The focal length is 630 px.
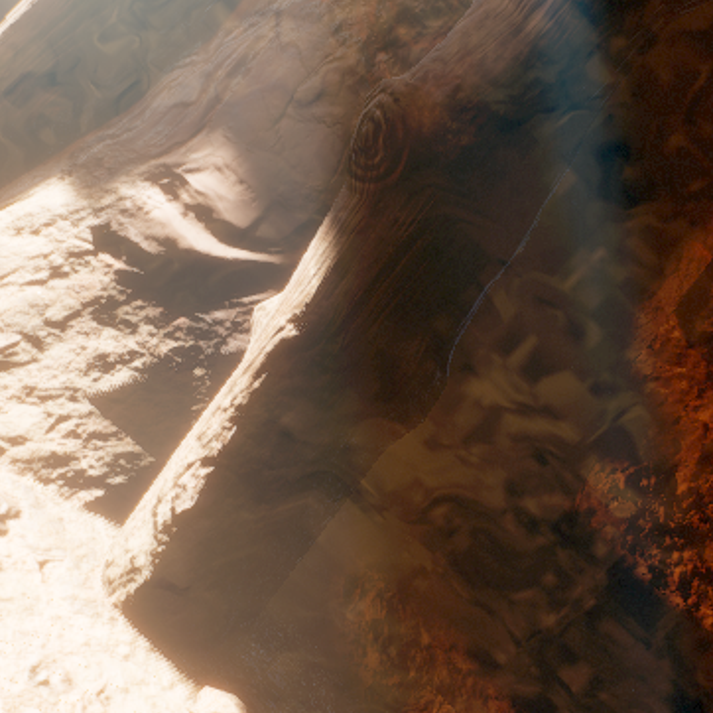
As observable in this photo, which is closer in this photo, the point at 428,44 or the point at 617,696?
the point at 617,696

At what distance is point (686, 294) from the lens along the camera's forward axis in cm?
162

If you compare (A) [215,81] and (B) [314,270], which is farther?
(A) [215,81]

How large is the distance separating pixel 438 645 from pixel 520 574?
317 millimetres

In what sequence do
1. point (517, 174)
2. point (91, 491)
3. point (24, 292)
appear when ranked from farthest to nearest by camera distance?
1. point (24, 292)
2. point (91, 491)
3. point (517, 174)

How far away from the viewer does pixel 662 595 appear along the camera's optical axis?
149cm

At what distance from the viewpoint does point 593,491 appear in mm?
1597

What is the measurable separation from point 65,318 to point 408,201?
1.12 m

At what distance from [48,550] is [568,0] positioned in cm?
167

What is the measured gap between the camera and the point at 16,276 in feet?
6.30

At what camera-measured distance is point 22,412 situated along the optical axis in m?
1.74

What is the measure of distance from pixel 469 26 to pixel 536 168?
0.32 m

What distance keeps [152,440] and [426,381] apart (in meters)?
0.87

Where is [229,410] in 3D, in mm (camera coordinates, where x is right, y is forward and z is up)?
(-285, 1441, -126)

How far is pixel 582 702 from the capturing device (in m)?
1.52

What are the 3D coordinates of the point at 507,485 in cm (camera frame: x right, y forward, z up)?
(41, 166, -35)

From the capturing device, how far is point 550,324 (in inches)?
65.9

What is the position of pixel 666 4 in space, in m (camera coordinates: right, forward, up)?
(0.68, 1.38, 0.77)

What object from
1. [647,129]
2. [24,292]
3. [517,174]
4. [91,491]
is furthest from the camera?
[24,292]

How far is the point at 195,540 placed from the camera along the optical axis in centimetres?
145

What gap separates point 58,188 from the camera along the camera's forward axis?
2.12m

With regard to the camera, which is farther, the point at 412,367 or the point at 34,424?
the point at 34,424

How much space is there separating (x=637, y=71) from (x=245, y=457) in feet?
4.51
